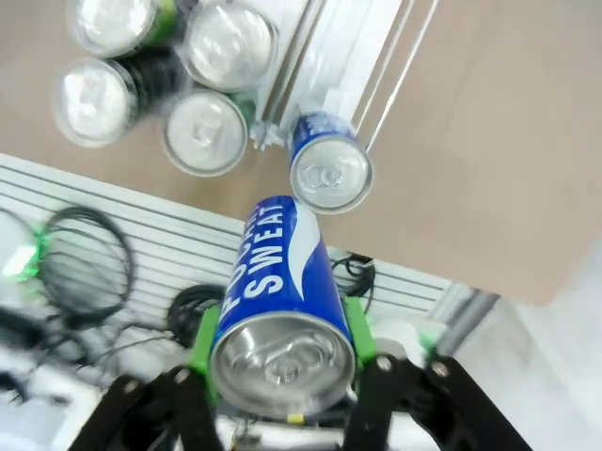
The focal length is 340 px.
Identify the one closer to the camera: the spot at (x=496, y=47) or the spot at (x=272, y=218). The spot at (x=272, y=218).
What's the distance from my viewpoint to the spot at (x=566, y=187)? Approx. 380 mm.
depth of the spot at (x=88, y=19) Approx. 135 mm.
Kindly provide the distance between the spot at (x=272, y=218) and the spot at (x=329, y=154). Approx. 53 mm.
